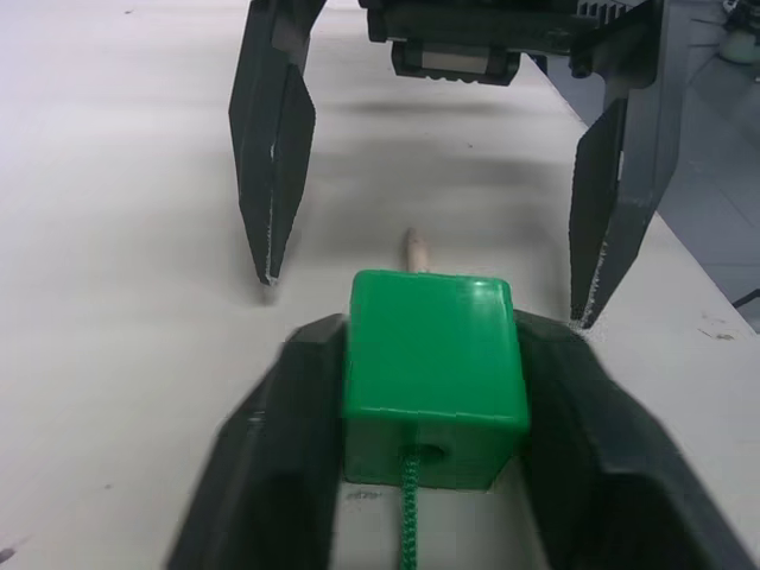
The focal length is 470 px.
The real-world width of the dark green block at (432, 358) is close to 2.8 cm.
